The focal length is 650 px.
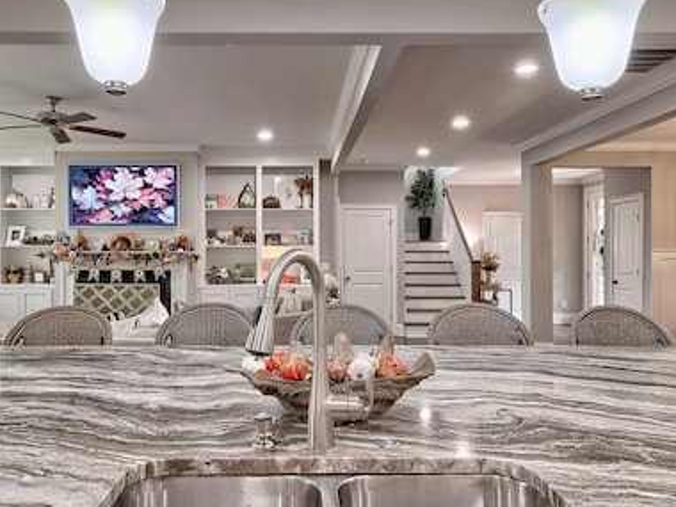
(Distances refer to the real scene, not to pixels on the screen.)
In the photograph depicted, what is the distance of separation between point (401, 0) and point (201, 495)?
250cm

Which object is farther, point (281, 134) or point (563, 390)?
point (281, 134)

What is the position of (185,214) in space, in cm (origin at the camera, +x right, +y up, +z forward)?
(-179, 46, 767)

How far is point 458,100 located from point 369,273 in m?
4.20

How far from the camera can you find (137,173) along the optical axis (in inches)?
297

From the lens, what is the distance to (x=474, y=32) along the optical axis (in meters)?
3.00

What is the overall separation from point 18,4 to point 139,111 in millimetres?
2969

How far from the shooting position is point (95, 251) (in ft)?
24.4

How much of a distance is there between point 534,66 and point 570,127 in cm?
211

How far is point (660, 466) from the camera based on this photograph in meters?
1.06

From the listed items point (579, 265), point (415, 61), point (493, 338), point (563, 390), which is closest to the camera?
point (563, 390)

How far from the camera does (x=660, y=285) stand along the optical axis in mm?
7704

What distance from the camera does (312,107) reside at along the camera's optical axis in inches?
223

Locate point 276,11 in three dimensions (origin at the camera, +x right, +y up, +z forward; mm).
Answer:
(-282, 1117, 2994)

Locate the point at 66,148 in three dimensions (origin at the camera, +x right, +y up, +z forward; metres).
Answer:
(-3.12, 1.21, 7.50)

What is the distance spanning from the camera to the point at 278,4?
2992 millimetres

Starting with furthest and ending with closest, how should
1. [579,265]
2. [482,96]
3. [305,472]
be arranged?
[579,265]
[482,96]
[305,472]

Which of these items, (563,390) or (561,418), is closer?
(561,418)

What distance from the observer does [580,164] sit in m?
7.46

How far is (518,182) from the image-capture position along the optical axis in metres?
11.1

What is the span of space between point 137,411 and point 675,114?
180 inches

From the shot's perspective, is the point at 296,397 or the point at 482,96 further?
the point at 482,96

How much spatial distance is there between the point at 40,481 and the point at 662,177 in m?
8.06
